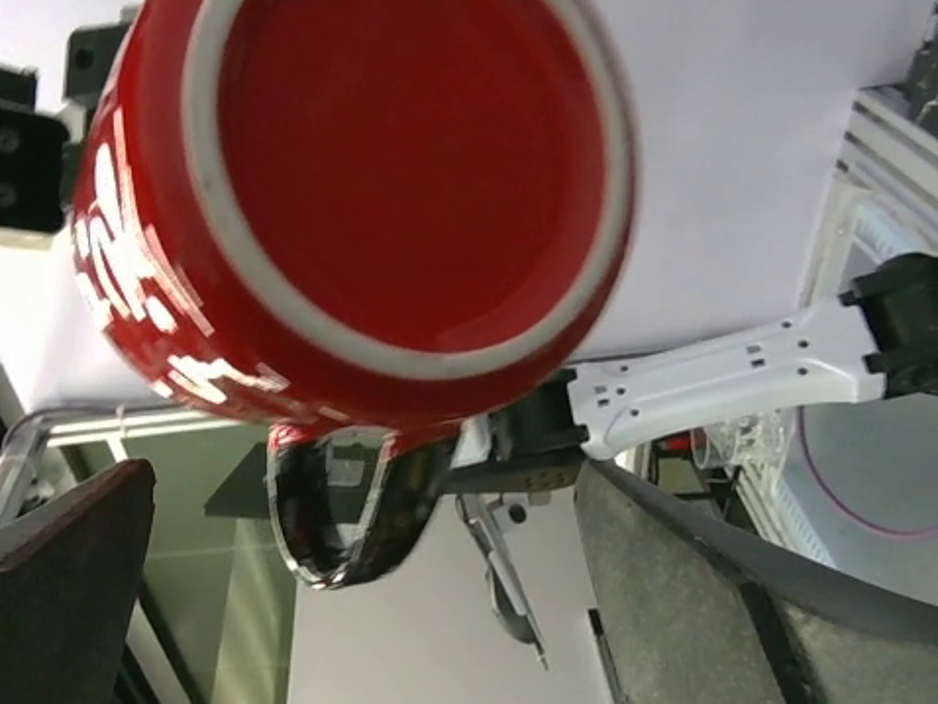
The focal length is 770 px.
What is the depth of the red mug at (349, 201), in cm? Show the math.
Actual size ≈ 7.6 cm
Edge pixels: (134, 26), (555, 369)
Size in pixels = √((555 − 134)² + (369 − 26)²) = 543 px
Depth = focal length × actual size ÷ size in pixels = 770 × 7.6 ÷ 543 = 10.8 cm
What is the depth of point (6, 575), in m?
0.09
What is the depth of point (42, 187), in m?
0.26
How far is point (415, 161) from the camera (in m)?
0.11
